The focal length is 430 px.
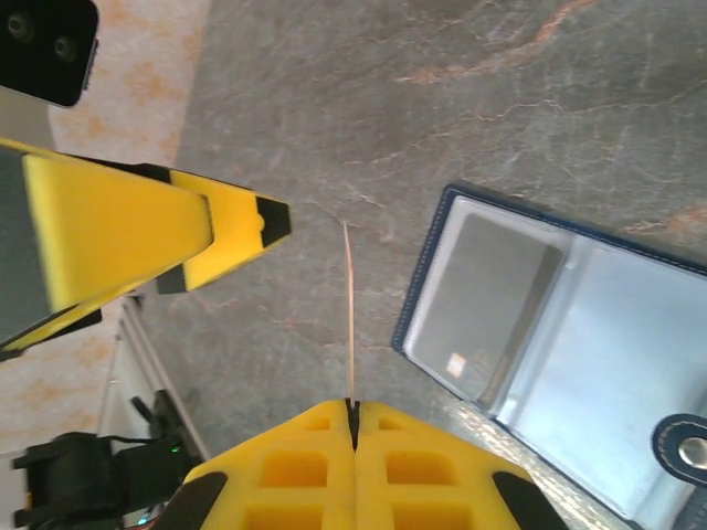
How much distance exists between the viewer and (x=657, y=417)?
0.159 meters

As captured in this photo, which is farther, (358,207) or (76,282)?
(358,207)

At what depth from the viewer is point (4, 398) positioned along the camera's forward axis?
2.042 feet

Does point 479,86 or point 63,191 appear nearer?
point 63,191

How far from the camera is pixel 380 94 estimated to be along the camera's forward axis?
0.952 feet

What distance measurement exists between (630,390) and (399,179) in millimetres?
168

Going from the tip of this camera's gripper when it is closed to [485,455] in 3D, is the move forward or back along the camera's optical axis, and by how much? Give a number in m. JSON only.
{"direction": "back", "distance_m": 0.026}

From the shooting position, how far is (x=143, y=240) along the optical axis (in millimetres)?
104

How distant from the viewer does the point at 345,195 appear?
0.310m

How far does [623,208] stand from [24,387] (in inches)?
30.94

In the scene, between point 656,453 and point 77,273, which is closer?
point 77,273

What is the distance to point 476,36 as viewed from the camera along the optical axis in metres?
0.237

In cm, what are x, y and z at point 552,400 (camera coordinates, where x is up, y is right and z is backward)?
(-6.1, 8.5, -18.7)

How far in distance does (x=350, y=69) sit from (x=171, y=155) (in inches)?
14.06

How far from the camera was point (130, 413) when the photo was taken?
62.5cm

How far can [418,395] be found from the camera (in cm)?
25.2

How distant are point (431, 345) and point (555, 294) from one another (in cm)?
7.2

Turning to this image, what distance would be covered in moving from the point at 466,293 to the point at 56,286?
0.578 ft

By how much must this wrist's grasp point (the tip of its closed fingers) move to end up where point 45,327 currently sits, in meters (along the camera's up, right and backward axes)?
(0.019, -0.075, -0.008)

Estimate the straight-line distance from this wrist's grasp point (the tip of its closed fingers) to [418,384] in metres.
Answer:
0.167

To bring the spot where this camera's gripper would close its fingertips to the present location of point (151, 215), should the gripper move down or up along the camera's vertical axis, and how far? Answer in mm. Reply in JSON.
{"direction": "up", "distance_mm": 46}

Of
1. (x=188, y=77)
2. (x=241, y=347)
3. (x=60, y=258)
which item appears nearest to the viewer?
(x=60, y=258)

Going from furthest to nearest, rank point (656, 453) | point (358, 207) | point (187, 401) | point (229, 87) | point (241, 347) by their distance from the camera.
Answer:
point (187, 401) > point (229, 87) > point (241, 347) > point (358, 207) > point (656, 453)

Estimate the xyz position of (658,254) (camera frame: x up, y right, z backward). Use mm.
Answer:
(3, 118, -167)

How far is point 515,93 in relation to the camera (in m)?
0.219

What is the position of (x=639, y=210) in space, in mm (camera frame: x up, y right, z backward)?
(21, 115, -176)

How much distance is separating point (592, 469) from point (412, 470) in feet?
0.478
